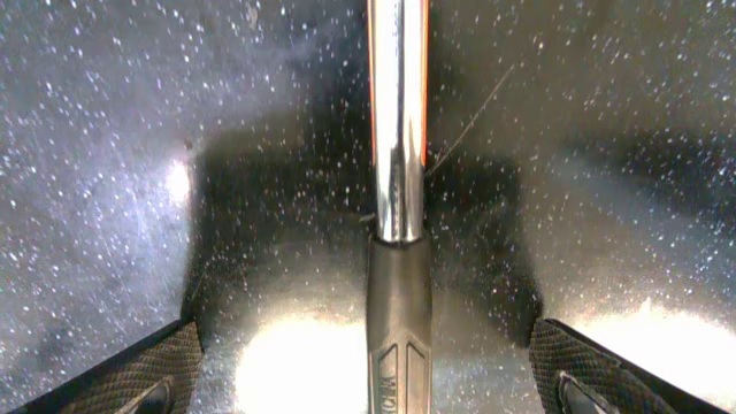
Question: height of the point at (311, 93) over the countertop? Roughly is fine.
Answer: approximately 0 mm

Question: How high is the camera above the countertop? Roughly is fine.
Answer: approximately 86 mm

